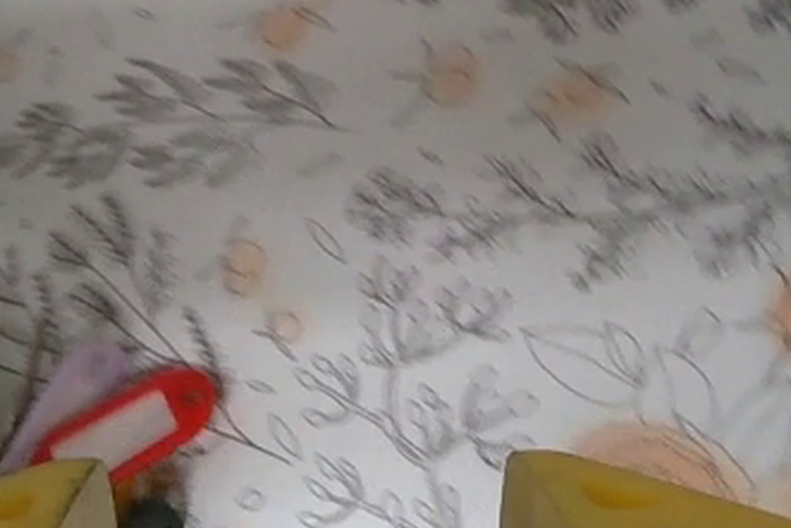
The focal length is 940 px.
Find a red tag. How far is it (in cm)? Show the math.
Pixel: (154, 416)
Endpoints: (110, 400), (148, 467)
Size in the image = √((148 - 110)² + (467 - 400)²) = 77 px
Actual size ≈ 1.8 cm
Distance from the camera = focal length × actual size / size in the image = 940 × 1.8 / 77 = 22.0 cm
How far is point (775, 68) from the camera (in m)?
0.20
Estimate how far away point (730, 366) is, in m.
0.19
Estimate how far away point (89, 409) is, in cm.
24.0
